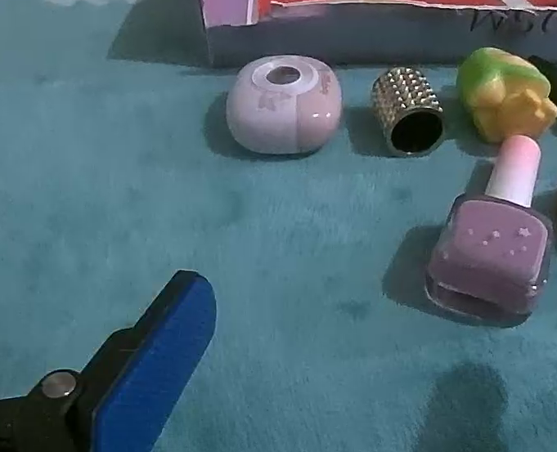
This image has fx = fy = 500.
If I'm looking through this camera, how far away is the spot at (443, 70)? I need it in mm. Leave out the unit. 234
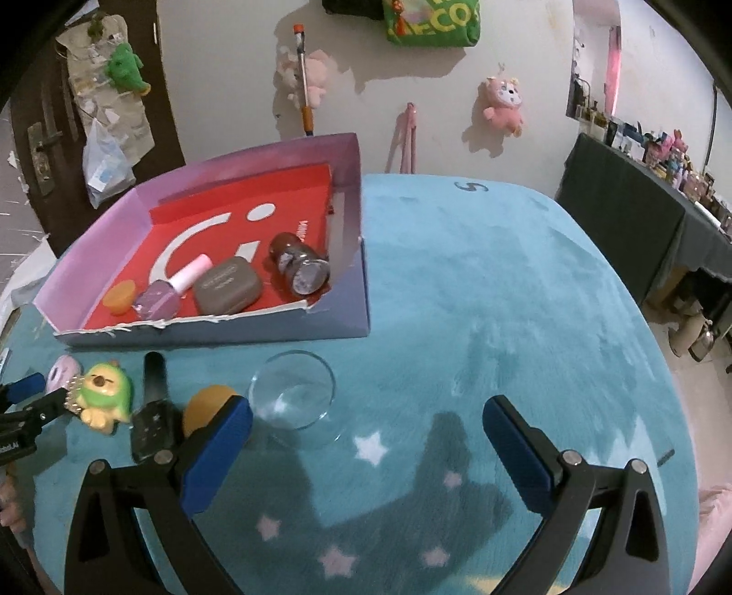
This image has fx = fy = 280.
If I'm looking through this camera, how far away is the spot at (552, 236)? I need it in mm. Leave out the unit. 233
